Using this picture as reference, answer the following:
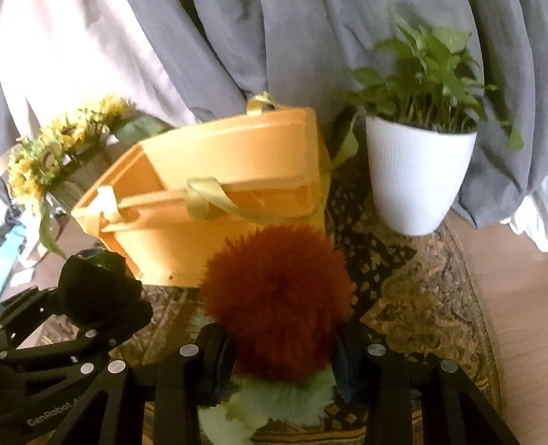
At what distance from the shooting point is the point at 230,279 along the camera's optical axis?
3.64 inches

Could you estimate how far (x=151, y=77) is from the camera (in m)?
0.404

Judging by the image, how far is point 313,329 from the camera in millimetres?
76

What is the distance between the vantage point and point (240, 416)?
0.495ft

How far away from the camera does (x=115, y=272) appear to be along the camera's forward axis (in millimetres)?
129

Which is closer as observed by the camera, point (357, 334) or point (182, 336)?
point (357, 334)

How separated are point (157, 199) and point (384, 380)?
211 mm

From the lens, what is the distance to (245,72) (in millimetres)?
359

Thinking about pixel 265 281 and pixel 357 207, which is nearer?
pixel 265 281

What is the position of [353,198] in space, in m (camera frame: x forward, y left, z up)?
(0.374, -0.122, 0.038)

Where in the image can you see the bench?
(523, 323)

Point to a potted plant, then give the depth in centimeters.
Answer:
(417, 176), 23.6 centimeters

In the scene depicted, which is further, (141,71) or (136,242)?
(141,71)

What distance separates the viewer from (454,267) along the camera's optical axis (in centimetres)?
24.9

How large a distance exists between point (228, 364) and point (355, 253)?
0.821ft

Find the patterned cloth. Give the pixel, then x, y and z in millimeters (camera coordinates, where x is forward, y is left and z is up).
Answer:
[409, 303], at (232, -145, -85)

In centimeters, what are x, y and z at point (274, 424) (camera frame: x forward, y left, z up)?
(16.9, 0.2, -17.6)

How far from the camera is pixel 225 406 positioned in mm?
157

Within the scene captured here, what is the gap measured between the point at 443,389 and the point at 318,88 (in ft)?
1.230

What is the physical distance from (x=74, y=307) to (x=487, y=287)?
1.285ft
